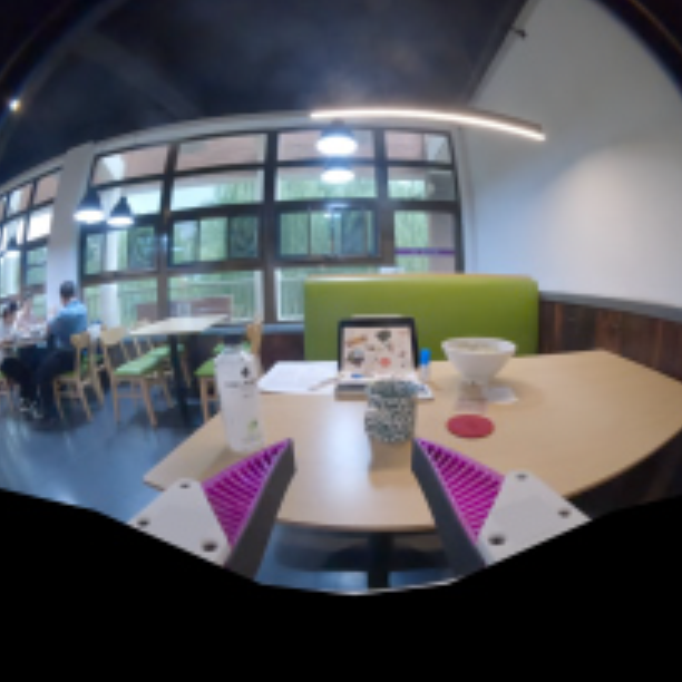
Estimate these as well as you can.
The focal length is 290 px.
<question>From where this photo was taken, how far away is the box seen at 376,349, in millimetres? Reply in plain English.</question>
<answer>The z-distance from the camera to the box seen at 376,349 is 918 mm.</answer>
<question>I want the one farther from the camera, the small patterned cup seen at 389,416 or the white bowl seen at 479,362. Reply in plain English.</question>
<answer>Of the small patterned cup seen at 389,416 and the white bowl seen at 479,362, the camera is farther from the white bowl.</answer>
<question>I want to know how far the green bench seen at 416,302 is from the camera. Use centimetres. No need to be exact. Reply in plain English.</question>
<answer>Measured from the camera, the green bench seen at 416,302 is 134 cm away.</answer>
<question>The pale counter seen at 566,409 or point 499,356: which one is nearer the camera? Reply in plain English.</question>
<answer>Of the pale counter seen at 566,409 and point 499,356, nearest the camera position is the pale counter seen at 566,409.</answer>
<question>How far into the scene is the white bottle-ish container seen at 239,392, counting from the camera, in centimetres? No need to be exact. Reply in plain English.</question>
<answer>In camera coordinates, the white bottle-ish container seen at 239,392 has a depth of 43 cm.</answer>
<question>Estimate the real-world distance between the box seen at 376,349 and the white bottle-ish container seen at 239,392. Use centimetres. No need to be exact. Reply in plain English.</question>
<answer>Straight-line distance, the box seen at 376,349 to the white bottle-ish container seen at 239,392: 56 cm.</answer>
